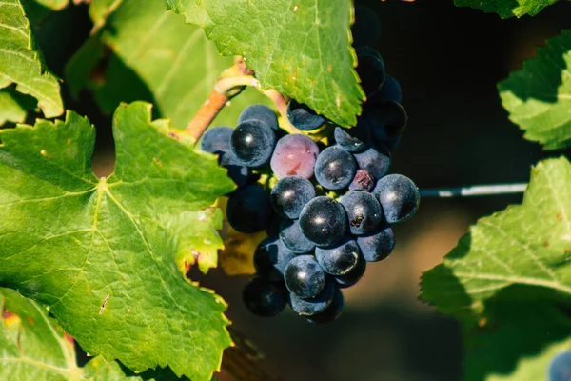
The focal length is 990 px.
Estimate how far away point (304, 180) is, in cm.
30.2
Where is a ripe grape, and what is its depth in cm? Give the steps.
Location: (324, 221)
Endpoints: (312, 199), (334, 244)
Apparent size = √((334 - 312)² + (244 - 199)²) = 50 px
Actual size ≈ 1.5 cm
Distance from the camera = focal length · actual size / apparent size = 990 · 1.5 / 50 = 29.7 cm
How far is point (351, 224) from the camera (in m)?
0.297
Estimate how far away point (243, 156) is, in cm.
30.6
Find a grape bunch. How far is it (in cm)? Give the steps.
Location: (317, 195)
Endpoints: (277, 313), (364, 47)
Apparent size = √((364 - 277)² + (313 - 47)²) = 280 px
Actual size ≈ 8.6 cm
Distance from the camera = focal length · actual size / apparent size = 990 · 8.6 / 280 = 30.4 cm
